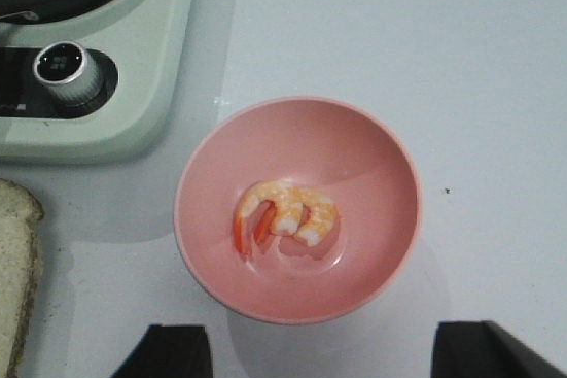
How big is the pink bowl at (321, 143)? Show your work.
True size ≈ 13.2 cm
Opposite edges: (195, 151), (398, 268)
Apparent size = √((398 - 195)² + (268 - 151)²) = 234 px
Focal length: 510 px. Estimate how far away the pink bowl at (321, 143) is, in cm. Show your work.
Depth = focal length × true size / apparent size = 510 × 13.2 / 234 = 28.8 cm
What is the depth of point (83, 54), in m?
0.30
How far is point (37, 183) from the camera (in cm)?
35.7
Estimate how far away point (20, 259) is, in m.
0.30
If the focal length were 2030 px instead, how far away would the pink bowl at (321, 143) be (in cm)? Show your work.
Depth = focal length × true size / apparent size = 2030 × 13.2 / 234 = 114.5 cm
